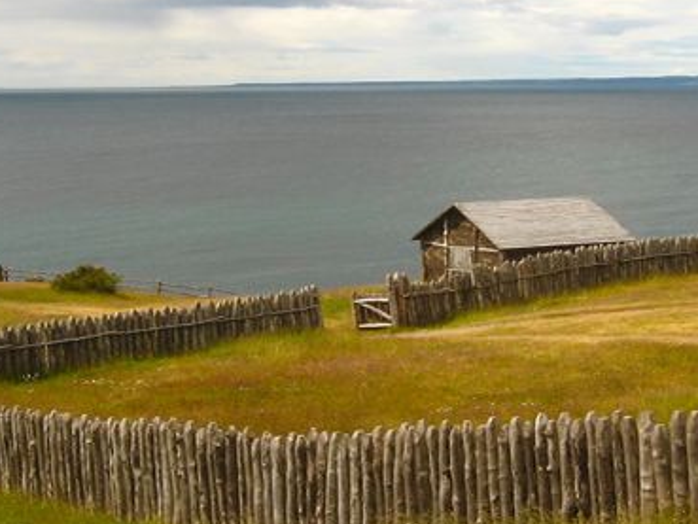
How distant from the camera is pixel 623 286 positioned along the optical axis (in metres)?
43.4

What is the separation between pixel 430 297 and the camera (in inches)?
1559

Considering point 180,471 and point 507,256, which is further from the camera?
point 507,256

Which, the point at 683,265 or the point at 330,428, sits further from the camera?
the point at 683,265

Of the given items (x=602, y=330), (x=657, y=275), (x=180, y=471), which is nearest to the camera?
(x=180, y=471)

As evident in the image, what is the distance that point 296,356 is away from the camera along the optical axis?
32.1 m

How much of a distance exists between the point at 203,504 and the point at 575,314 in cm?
2086

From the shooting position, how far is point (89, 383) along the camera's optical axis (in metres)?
30.4

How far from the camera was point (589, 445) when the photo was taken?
15228 mm

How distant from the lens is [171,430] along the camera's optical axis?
61.7ft

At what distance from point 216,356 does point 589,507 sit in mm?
19019

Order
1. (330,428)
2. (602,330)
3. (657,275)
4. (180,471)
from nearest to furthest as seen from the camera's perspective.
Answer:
(180,471) → (330,428) → (602,330) → (657,275)

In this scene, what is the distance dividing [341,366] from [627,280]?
17043mm

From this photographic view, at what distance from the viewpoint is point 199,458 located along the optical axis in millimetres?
18592

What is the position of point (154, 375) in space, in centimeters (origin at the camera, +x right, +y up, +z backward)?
(-426, -249, -3075)

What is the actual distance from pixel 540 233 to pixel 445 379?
20.1m

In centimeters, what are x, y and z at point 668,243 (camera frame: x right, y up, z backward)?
(1051, 62, -4534)

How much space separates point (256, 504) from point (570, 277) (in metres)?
25.8

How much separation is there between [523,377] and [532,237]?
65.0 feet

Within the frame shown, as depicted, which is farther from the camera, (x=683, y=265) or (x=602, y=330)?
(x=683, y=265)

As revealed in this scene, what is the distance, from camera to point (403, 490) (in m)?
17.0

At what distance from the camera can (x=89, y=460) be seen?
65.4 feet

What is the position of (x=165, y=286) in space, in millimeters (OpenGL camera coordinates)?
(-10402, -1406, -79704)
